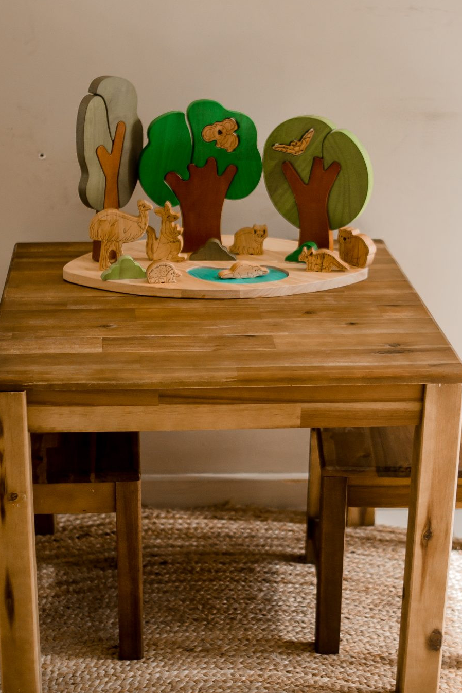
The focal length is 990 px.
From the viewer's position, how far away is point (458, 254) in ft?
7.19

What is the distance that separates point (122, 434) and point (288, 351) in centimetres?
44

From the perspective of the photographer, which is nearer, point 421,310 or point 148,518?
point 421,310

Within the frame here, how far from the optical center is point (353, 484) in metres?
1.67

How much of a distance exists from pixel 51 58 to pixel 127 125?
0.35 meters

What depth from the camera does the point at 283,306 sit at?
1.63m

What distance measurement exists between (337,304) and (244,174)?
343mm

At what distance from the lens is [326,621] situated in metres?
1.77

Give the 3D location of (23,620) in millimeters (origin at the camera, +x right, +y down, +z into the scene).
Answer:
(-321, 423, 1538)

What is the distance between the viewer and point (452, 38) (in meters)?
2.04

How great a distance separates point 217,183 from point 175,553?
810 millimetres

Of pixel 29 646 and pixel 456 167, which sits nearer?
pixel 29 646

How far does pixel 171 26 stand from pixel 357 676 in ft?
4.29

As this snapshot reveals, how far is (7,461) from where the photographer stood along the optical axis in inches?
56.4

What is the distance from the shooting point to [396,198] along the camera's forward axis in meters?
2.14

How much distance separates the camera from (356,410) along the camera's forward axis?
1.45 metres

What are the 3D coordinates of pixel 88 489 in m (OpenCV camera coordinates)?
(-0.23, 0.23, 1.63)

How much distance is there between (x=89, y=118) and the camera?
1.70 metres

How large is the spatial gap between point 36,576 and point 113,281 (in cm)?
52

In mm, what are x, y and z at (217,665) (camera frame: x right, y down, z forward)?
(-24, 568, 1779)

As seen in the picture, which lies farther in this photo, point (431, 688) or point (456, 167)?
point (456, 167)
